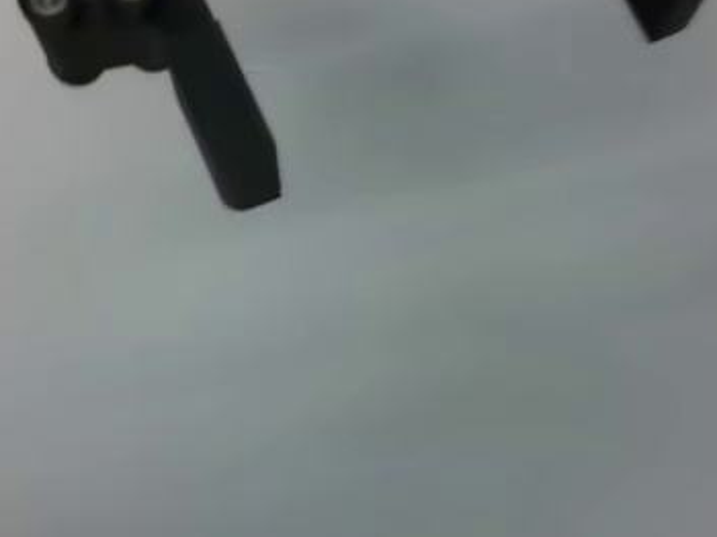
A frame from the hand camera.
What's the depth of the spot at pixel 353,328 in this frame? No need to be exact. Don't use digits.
Two hundred sixty-eight millimetres

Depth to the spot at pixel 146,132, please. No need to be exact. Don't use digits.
Three hundred two millimetres

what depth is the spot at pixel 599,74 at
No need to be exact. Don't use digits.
Two hundred eighty-five millimetres

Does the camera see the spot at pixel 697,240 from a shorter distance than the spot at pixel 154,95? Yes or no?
Yes

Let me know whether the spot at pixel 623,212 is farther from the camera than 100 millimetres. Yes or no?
Yes

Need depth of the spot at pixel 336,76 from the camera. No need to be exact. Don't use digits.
Two hundred ninety-nine millimetres

